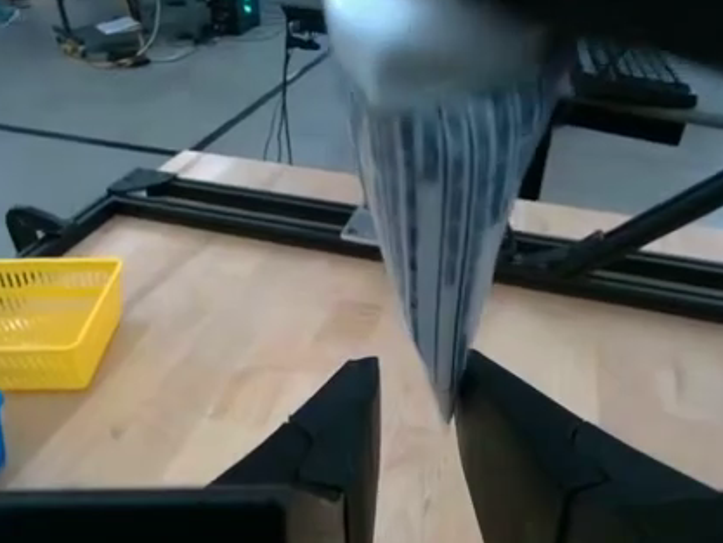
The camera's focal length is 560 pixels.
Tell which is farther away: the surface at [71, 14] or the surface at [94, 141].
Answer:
The surface at [71, 14]
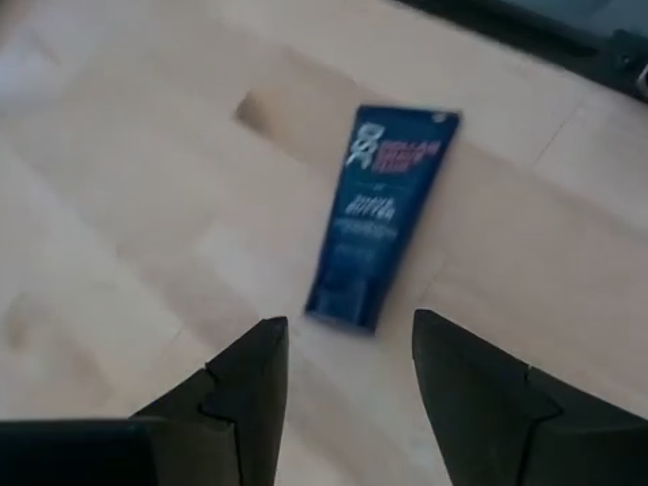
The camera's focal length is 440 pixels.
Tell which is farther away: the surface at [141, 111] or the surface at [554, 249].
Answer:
The surface at [141, 111]
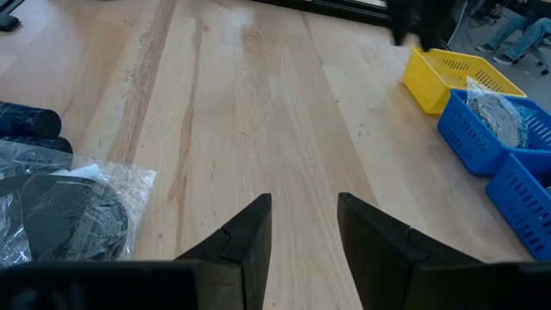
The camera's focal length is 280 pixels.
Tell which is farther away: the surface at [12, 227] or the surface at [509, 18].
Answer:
The surface at [509, 18]
